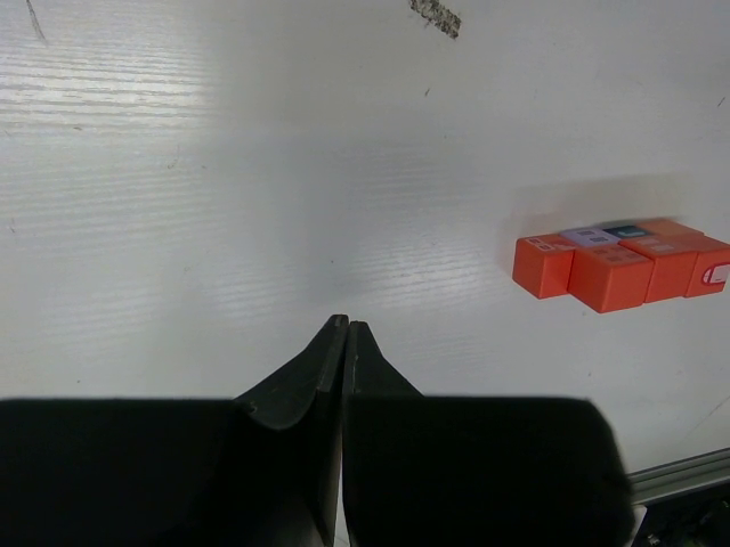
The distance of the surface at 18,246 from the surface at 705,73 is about 396 mm.
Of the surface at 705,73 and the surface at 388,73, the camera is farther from the surface at 705,73.
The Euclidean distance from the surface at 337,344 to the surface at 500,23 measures 201 mm.
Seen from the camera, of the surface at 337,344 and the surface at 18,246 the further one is the surface at 18,246.
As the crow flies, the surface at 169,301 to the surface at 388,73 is 166 mm.
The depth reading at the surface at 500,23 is 228 mm.
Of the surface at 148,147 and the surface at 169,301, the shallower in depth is the surface at 148,147.
